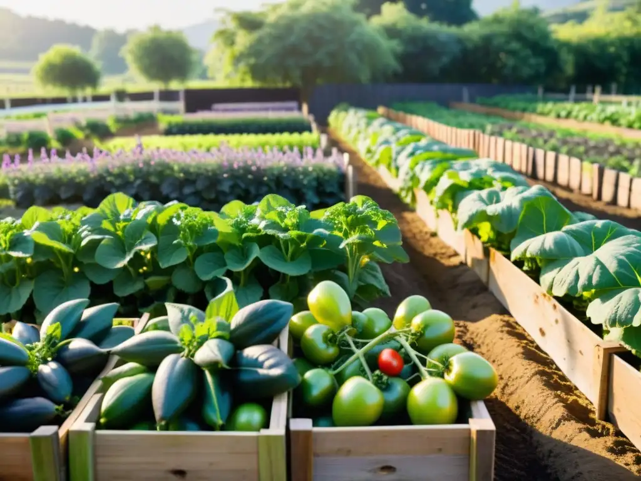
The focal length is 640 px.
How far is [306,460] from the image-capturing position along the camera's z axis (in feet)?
6.18

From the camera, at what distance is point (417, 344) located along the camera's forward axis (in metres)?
2.40

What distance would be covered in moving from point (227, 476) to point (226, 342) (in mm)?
393

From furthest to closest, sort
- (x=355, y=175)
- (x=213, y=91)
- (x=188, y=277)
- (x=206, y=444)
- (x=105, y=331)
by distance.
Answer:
(x=213, y=91) → (x=355, y=175) → (x=188, y=277) → (x=105, y=331) → (x=206, y=444)

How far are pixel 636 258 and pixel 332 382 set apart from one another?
5.20 ft

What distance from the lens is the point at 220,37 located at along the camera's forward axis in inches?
1307

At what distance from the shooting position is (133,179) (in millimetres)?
6777

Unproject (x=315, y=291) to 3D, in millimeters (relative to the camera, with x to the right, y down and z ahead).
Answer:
(-18, 197, 2479)

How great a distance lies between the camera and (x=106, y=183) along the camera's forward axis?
275 inches

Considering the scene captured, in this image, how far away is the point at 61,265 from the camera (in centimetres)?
348

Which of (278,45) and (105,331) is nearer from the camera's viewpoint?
(105,331)

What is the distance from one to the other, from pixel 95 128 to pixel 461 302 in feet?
58.9

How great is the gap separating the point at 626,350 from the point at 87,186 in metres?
5.84

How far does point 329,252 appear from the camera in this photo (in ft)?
11.0

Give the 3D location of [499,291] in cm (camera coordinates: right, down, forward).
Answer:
(121, 34, 433)

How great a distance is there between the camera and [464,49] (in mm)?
37250

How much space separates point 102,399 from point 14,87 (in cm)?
7606

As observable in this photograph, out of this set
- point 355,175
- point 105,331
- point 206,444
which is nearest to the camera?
point 206,444

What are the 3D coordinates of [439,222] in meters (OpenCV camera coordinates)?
(1.17, -0.18, 6.34)

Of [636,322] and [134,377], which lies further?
[636,322]

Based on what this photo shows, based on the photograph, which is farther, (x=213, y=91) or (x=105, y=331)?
(x=213, y=91)

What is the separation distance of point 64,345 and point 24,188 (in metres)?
5.67

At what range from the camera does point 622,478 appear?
2.42 meters
